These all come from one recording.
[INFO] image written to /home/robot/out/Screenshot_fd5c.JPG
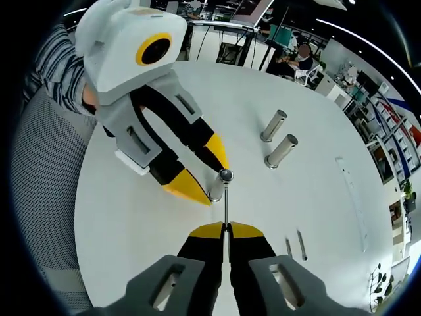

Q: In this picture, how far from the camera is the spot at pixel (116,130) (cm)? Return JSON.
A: {"result_cm": 8.1}
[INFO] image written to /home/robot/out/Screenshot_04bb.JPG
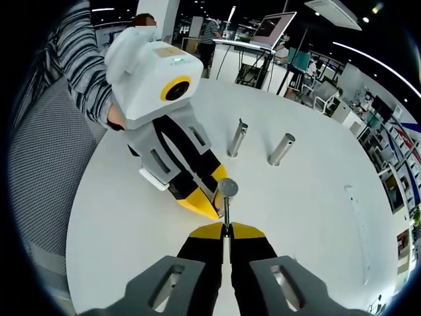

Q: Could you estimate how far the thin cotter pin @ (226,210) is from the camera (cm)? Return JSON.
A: {"result_cm": 11.8}
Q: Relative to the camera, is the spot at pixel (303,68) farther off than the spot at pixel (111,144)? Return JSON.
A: {"result": true}
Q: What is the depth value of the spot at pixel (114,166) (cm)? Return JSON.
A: {"result_cm": 18.4}
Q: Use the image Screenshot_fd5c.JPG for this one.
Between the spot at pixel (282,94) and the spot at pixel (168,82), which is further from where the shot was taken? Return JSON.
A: {"result": "spot at pixel (282,94)"}
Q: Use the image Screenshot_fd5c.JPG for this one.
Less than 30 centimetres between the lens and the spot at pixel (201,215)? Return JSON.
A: {"result": true}
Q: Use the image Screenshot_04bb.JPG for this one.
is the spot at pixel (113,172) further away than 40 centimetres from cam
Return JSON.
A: {"result": false}
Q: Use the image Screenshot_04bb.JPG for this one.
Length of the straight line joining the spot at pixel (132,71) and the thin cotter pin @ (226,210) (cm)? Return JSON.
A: {"result_cm": 13.6}
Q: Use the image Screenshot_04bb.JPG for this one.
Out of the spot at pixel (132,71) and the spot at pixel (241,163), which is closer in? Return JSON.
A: {"result": "spot at pixel (132,71)"}
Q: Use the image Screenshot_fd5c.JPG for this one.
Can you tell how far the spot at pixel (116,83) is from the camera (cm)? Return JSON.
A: {"result_cm": 5.8}
